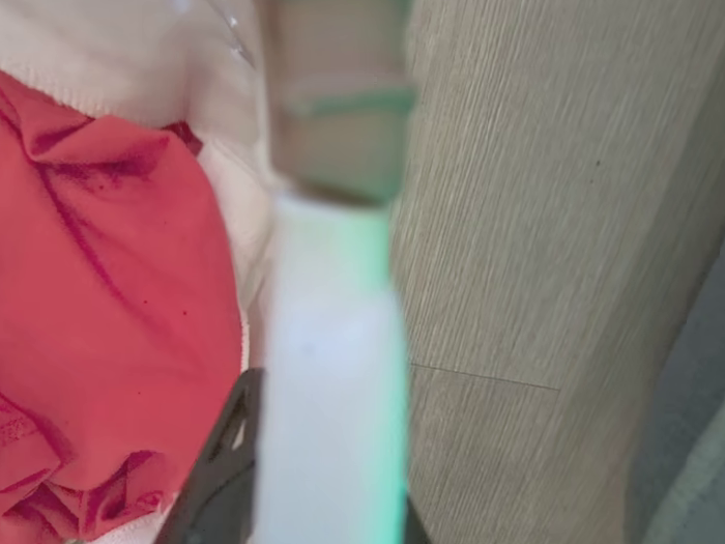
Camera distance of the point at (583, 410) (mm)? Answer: roughly 289 mm
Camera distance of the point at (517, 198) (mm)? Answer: roughly 254 mm
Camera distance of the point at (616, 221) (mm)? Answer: roughly 257 mm
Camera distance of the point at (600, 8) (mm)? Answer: roughly 231 mm
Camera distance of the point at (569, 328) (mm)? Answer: roughly 273 mm
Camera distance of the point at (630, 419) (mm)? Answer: roughly 293 mm
